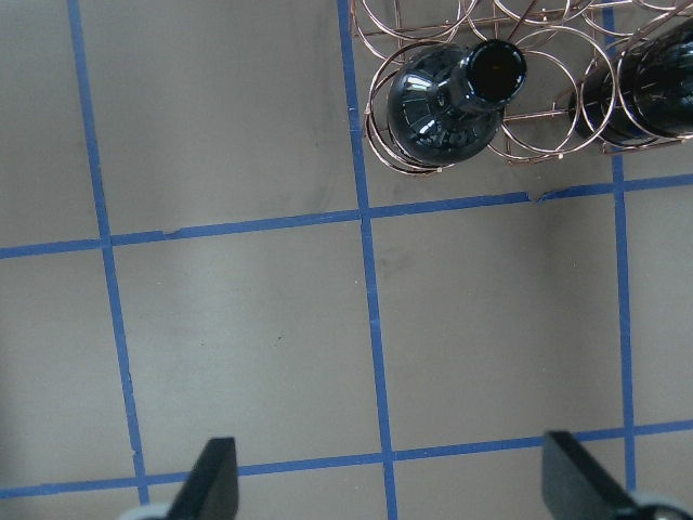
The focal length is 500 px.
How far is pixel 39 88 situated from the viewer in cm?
45.5

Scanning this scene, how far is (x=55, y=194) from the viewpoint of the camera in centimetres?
46.5

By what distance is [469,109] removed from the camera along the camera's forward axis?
0.242 meters

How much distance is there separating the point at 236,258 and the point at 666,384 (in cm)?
43.1

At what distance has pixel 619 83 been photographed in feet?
1.154

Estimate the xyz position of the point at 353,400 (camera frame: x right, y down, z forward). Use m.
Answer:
(0.000, 0.139, 0.486)

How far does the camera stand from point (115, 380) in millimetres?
484

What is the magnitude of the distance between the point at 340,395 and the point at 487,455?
0.515 ft

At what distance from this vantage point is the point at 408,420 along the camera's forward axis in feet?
1.600

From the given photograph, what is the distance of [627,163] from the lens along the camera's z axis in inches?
18.13

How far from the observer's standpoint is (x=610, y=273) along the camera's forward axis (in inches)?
18.57

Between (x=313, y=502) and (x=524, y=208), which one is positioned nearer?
(x=524, y=208)

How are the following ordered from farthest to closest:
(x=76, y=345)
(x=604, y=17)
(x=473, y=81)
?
(x=76, y=345) > (x=604, y=17) > (x=473, y=81)

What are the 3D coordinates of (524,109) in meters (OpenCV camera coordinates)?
(0.156, -0.134, 0.456)

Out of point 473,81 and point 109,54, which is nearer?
point 473,81

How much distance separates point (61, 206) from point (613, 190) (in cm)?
51.4

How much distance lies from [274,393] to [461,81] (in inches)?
14.17

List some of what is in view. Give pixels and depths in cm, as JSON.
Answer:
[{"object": "racked bottle", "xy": [445, 102], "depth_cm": 27.4}]
